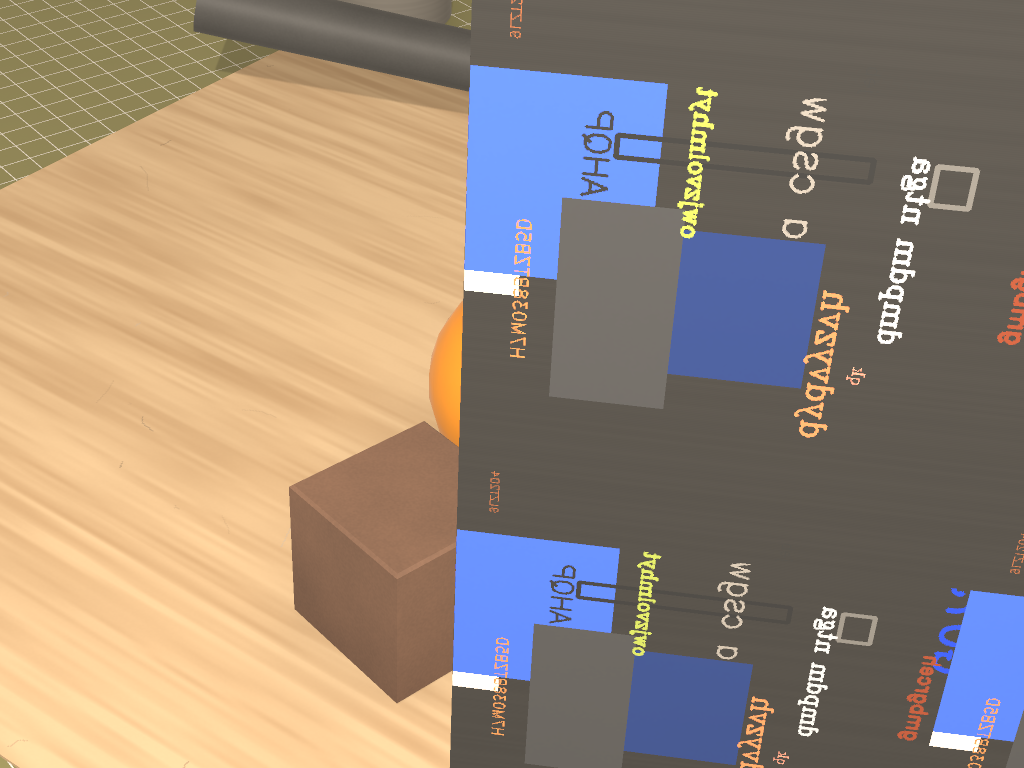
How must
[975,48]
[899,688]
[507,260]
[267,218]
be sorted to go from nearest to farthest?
[975,48]
[507,260]
[899,688]
[267,218]

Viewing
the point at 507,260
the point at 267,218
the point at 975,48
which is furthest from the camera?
the point at 267,218

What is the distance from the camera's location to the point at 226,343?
55.6 cm

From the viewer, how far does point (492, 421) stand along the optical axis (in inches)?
10.30

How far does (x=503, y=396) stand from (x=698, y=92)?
0.058 m

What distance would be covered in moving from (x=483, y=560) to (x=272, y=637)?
18.5 centimetres

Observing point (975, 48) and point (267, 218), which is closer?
point (975, 48)

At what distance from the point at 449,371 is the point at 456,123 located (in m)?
0.232

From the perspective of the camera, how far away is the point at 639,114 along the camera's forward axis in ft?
0.749

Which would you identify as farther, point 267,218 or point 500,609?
point 267,218

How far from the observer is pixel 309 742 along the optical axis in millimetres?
421

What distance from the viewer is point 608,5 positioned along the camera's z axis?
0.220 meters

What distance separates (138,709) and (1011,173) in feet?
0.912

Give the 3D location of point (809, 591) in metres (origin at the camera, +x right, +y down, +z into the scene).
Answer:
(0.047, 0.033, 0.273)

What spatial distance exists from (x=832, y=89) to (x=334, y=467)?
24.0 centimetres

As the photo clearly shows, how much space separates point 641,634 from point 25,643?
0.720 ft

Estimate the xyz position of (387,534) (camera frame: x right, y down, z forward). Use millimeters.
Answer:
(-30, 36, 418)

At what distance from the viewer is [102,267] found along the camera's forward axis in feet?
1.932

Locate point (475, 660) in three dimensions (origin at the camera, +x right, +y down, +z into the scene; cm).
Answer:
(-0.6, 4.7, 29.2)

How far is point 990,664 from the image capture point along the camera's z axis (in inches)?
10.90

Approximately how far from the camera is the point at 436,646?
0.432 metres

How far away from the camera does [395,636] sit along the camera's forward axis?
0.419m
